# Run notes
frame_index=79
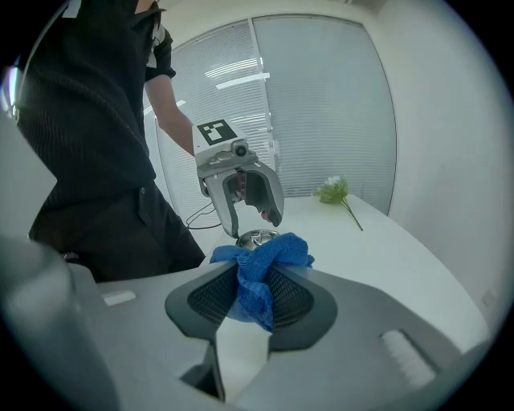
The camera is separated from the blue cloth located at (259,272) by 0.081 m.
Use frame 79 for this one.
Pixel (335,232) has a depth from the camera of 0.324 m.
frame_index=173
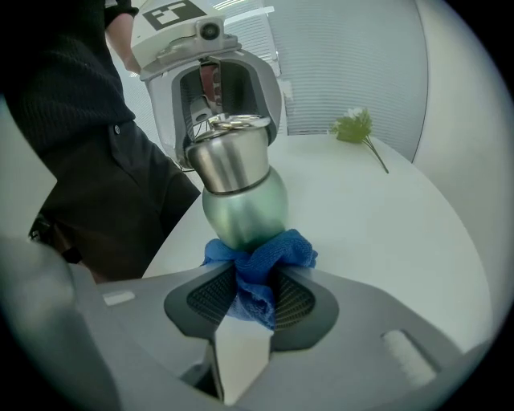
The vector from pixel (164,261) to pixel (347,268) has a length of 0.269 m.
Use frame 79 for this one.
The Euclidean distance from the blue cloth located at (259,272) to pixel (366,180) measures 1.103 m.
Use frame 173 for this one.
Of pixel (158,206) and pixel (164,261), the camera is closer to pixel (164,261).
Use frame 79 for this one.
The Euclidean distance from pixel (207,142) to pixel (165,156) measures 1.250 m.
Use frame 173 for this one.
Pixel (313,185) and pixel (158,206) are 0.331 m apart.
